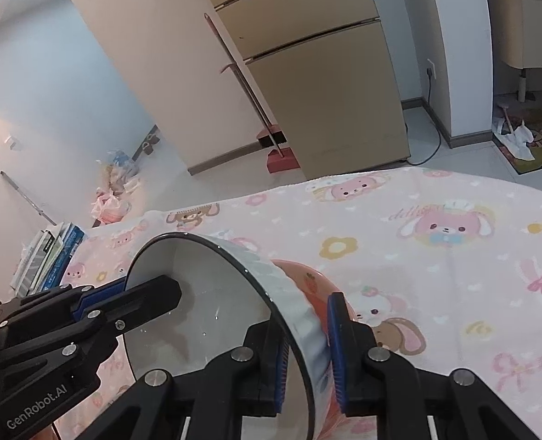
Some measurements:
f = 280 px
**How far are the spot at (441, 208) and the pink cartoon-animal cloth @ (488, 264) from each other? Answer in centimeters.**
Approximately 7.2 cm

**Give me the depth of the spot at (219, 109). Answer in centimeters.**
Approximately 160.2 cm

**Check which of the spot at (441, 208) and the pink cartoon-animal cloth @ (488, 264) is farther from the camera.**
The spot at (441, 208)

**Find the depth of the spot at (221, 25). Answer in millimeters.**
Approximately 1025 mm

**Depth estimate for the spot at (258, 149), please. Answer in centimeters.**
Approximately 181.4 cm

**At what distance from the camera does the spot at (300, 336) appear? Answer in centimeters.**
Approximately 8.0 cm

